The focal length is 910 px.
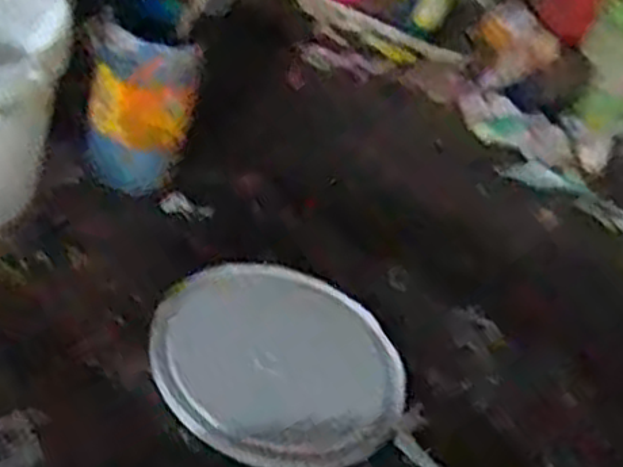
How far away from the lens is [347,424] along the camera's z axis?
726 millimetres

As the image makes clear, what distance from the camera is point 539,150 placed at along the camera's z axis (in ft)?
3.483

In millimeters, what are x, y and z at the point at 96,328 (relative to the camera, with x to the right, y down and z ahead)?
(-166, 74, 691)

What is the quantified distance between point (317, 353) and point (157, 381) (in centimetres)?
13.6

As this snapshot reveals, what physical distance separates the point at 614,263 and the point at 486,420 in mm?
260

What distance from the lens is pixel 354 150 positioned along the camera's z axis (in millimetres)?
1042

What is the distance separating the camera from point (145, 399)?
0.685m

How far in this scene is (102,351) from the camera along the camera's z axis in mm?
686

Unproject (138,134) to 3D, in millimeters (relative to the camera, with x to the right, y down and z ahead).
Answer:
(-156, -91, 817)

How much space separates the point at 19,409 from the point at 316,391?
0.235 metres

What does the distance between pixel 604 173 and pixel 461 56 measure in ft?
0.665

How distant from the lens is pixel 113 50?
75.8 centimetres

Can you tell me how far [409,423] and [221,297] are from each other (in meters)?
0.176

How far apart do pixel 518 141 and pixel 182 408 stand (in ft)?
1.760

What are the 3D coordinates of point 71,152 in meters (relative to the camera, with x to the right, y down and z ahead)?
(-0.234, -0.082, 0.870)

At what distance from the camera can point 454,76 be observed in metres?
1.117

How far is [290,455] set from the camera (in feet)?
2.290

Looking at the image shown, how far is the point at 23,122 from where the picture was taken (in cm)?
69.0
